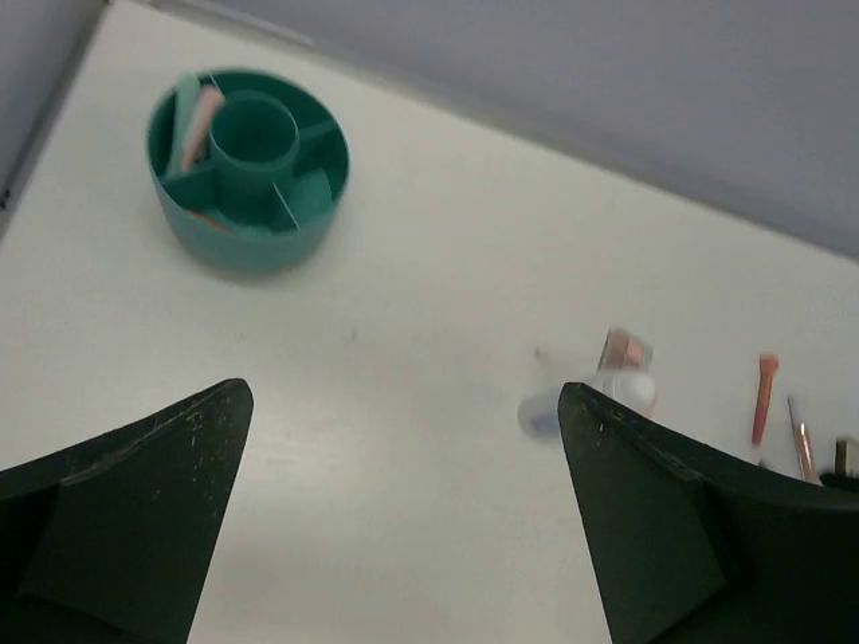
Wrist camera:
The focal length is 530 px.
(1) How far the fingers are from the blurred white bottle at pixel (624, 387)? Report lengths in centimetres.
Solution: From the end effector fingertips to the blurred white bottle at pixel (624, 387) it is 27.6 cm.
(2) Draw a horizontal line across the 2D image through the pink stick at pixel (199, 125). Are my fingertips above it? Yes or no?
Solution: No.
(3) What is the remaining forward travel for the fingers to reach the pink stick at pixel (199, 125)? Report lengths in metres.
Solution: For the fingertips to be even with the pink stick at pixel (199, 125), the arm must advance 0.293 m.
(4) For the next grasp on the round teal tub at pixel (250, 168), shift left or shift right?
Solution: To center on the round teal tub at pixel (250, 168), the arm must translate left.
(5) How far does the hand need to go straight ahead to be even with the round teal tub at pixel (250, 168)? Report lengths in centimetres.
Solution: Along the gripper's pointing direction, the round teal tub at pixel (250, 168) lies ahead of the fingertips by 24.0 cm.
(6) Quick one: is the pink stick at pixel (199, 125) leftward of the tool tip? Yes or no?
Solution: yes
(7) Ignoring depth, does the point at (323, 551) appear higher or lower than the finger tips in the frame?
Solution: In the frame, the point at (323, 551) appears lower than the finger tips.
